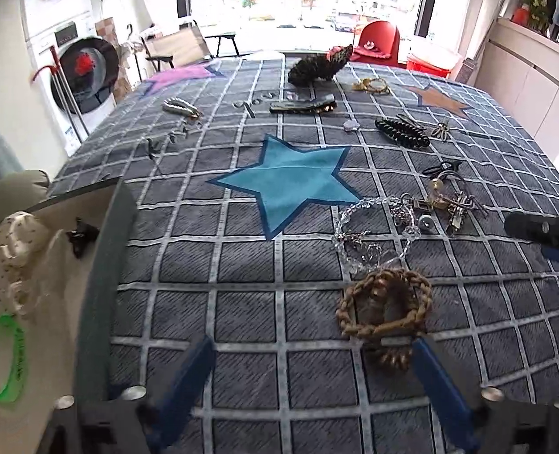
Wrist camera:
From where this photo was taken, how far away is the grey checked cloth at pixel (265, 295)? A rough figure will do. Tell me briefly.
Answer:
I'd estimate 166 millimetres.
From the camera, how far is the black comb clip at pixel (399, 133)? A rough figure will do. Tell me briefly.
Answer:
Its depth is about 271 millimetres.
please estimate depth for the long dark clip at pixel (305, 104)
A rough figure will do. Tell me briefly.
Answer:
Depth: 321 millimetres.
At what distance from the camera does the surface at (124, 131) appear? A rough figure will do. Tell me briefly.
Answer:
329 millimetres or so.
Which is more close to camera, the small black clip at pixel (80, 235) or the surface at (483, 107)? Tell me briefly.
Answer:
Going with the small black clip at pixel (80, 235).
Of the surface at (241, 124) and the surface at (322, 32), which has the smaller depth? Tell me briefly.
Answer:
It's the surface at (241, 124).
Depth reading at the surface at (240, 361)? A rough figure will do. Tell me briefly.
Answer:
About 140 millimetres from the camera.
